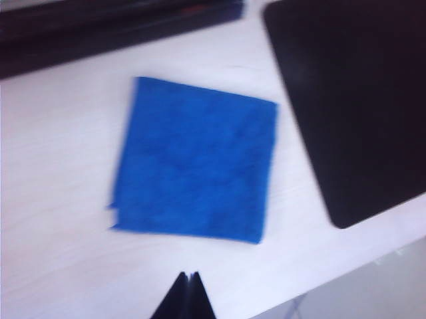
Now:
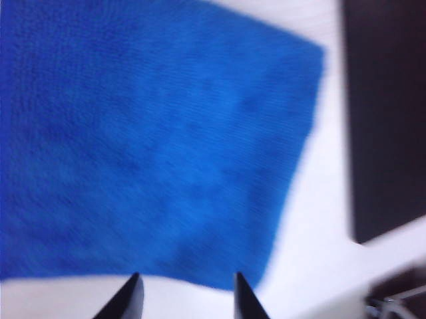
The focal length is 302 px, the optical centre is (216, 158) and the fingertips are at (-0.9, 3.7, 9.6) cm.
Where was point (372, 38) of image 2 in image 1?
[305, 96]
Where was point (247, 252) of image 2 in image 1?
[250, 217]
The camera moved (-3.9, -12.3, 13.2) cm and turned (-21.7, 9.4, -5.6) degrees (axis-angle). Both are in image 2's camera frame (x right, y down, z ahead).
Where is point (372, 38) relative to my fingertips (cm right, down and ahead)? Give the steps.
In image 1: (305, 96)
Lens distortion: small
With the camera's turn undone = (305, 96) rotated by (21.7, -9.4, 5.6) degrees = (275, -26)
Disparity in x = 275 - 372 = -97 px
Pixels from centre = 275 - 216 = 59 px
Depth = (focal length * move right - pixels from centre * move ahead) / disparity = (302 * (-3.9) - 59 * 13.2) / (-97) = (-1177.8 - 778.8) / (-97) = -1956.6 / (-97) = 20.2 cm
Right of the camera = (x - centre x) * depth / focal length = (372 - 216) * 20.2 / 302 = 10.4 cm
Down from the camera = (y - centre y) * depth / focal length = (38 - 158) * 20.2 / 302 = -8.0 cm
Offset = (right, down, depth) - fingertips = (10.4, -8.0, 20.2) - (-0.9, 3.7, 9.6) = (11.3, -11.7, 10.6) cm
Between the fingers? no
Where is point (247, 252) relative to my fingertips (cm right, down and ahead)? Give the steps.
In image 1: (250, 217)
Lens distortion: small
With the camera's turn undone = (250, 217) rotated by (21.7, -9.4, 5.6) degrees = (200, 102)
Disparity in y = 102 - 252 = -150 px
Pixels from centre = 102 - 158 = -56 px
Depth = (focal length * move down - pixels from centre * move ahead) / disparity = (302 * (-12.3) - (-56) * 13.2) / (-150) = (-3714.6 - (-739.2)) / (-150) = -2975.4 / (-150) = 19.8 cm
Right of the camera = (x - centre x) * depth / focal length = (247 - 216) * 19.8 / 302 = 2.0 cm
Down from the camera = (y - centre y) * depth / focal length = (252 - 158) * 19.8 / 302 = 6.2 cm
Offset = (right, down, depth) - fingertips = (2.0, 6.2, 19.8) - (-0.9, 3.7, 9.6) = (2.9, 2.5, 10.2) cm
Between the fingers? no
